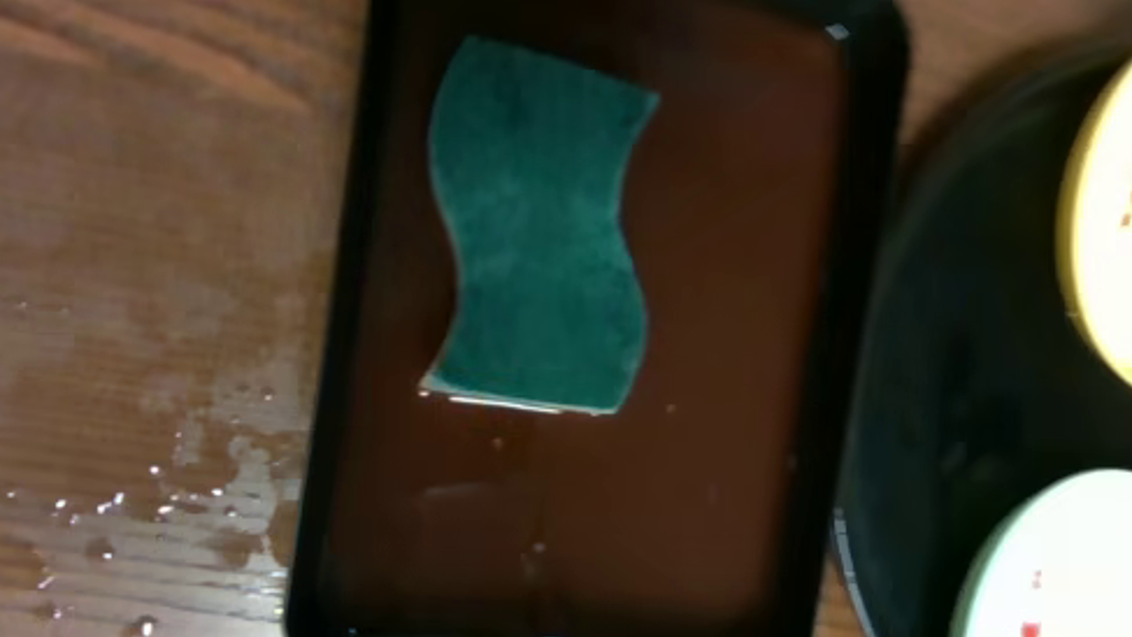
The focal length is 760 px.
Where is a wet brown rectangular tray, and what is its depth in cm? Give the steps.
Position in the image: (572, 549)
Opposite edges: (333, 299), (851, 372)
Size in pixels = √((851 − 333)² + (372 − 299)²) = 523 px
Physical size ≈ 18.8 cm
Depth = focal length × physical size ÷ size in pixels = 760 × 18.8 ÷ 523 = 27.3 cm
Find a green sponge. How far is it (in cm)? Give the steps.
Position in the image: (538, 122)
Opposite edges: (531, 405), (546, 56)
Size in pixels = √((546 − 531)² + (405 − 56)²) = 349 px
Physical size ≈ 11.4 cm
Depth = focal length × physical size ÷ size in pixels = 760 × 11.4 ÷ 349 = 24.8 cm
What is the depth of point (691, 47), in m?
0.28
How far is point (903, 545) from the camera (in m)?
0.34
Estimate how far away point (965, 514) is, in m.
0.35
